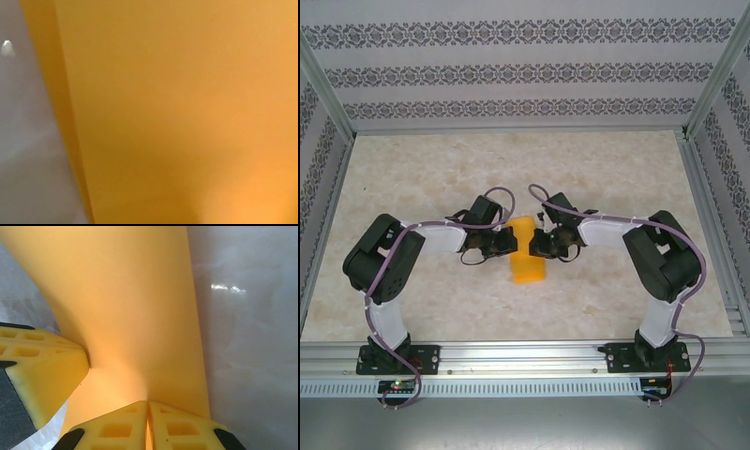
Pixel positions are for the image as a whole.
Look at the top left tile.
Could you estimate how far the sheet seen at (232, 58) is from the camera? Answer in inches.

3.3

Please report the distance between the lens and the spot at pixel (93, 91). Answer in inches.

2.8

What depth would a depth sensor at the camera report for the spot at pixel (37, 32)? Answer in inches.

2.6

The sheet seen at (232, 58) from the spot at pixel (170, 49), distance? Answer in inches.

0.6

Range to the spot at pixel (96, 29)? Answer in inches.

2.7

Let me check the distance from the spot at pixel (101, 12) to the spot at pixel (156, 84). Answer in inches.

0.7

